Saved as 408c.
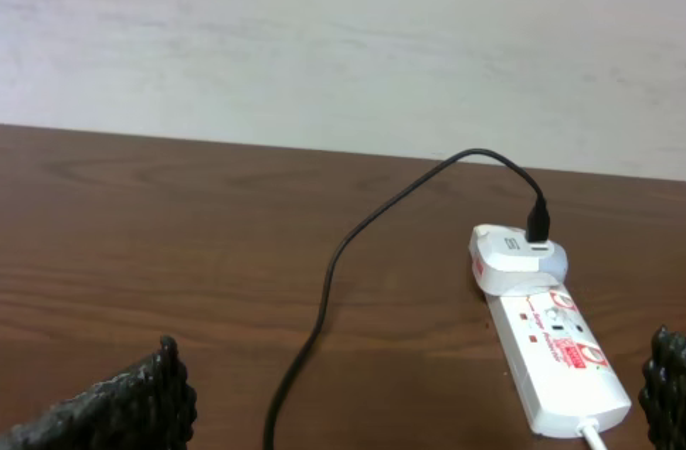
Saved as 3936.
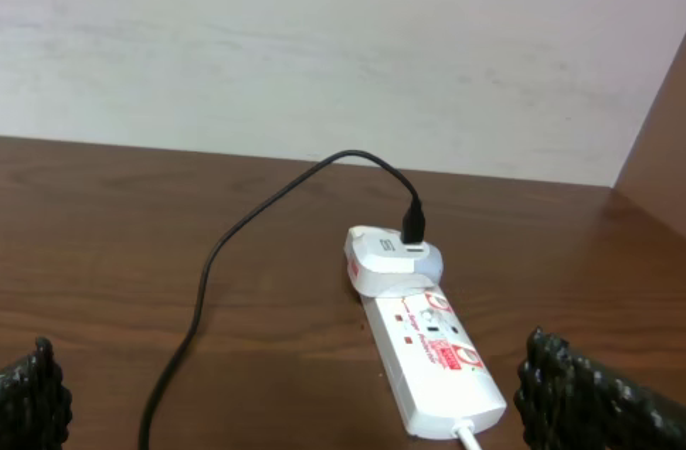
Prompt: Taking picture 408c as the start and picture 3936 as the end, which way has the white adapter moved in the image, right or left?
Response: left

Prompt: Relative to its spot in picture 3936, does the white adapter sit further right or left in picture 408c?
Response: right

